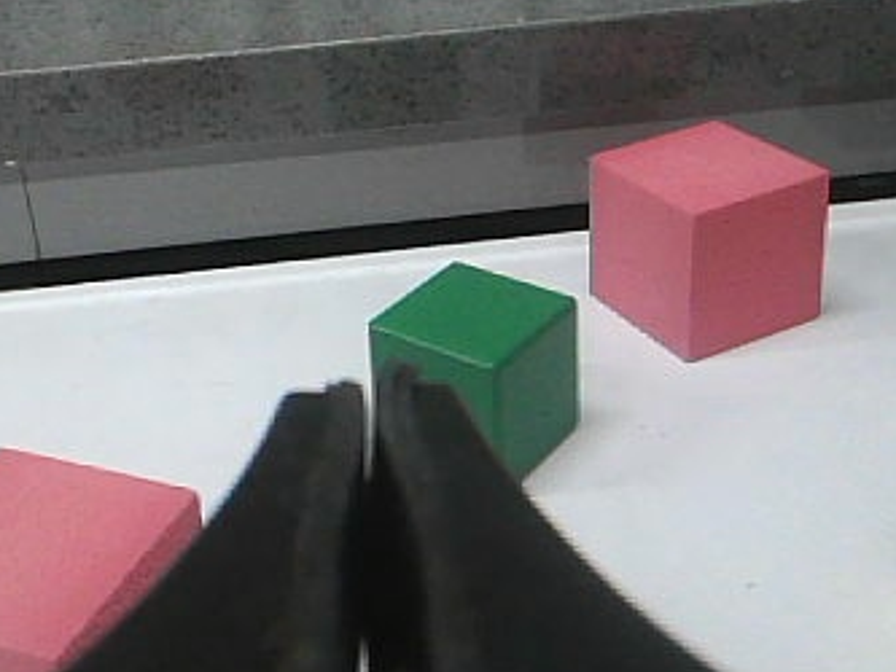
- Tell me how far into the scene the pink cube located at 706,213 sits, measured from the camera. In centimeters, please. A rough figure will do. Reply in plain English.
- The distance between the lens and the pink cube located at 706,213 is 45 cm.
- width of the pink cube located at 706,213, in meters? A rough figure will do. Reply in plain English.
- The real width of the pink cube located at 706,213 is roughly 0.08 m.
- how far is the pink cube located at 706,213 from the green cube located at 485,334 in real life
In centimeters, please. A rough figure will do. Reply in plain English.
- Taking depth into account, the green cube located at 485,334 and the pink cube located at 706,213 are 10 cm apart.
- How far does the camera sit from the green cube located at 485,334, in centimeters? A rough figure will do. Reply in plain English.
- The green cube located at 485,334 is at a depth of 40 cm.
